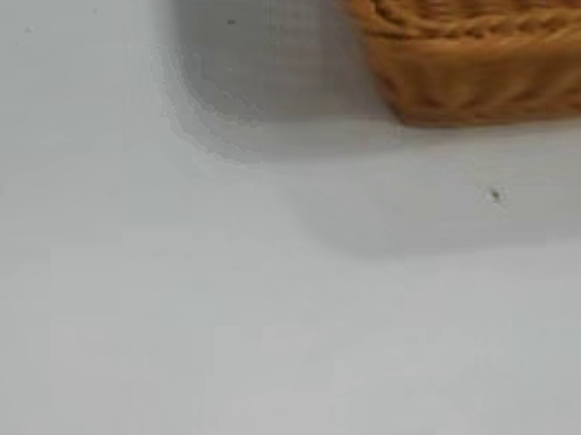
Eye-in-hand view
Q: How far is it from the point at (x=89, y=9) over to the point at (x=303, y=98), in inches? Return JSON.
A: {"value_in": 4.0}
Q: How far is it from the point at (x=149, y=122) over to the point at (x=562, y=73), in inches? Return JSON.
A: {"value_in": 6.1}
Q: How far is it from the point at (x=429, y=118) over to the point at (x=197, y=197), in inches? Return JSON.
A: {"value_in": 3.6}
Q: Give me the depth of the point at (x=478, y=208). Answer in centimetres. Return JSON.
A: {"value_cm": 42.0}
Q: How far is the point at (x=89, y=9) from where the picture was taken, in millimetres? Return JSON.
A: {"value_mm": 480}
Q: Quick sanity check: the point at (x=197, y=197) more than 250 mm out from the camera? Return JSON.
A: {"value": true}
